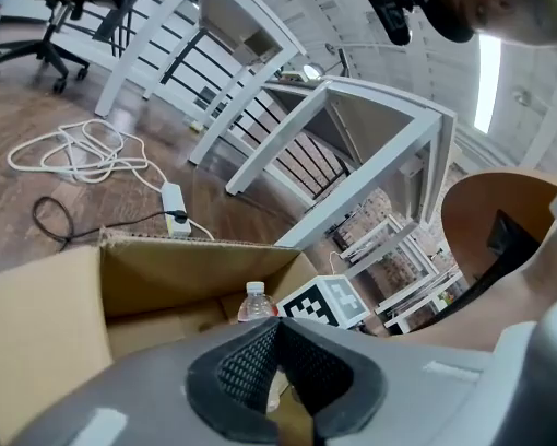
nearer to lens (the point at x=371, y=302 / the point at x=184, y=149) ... The point at x=184, y=149.
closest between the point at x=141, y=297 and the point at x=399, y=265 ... The point at x=141, y=297.
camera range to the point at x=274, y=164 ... 227 centimeters.
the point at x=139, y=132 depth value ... 57 centimeters.
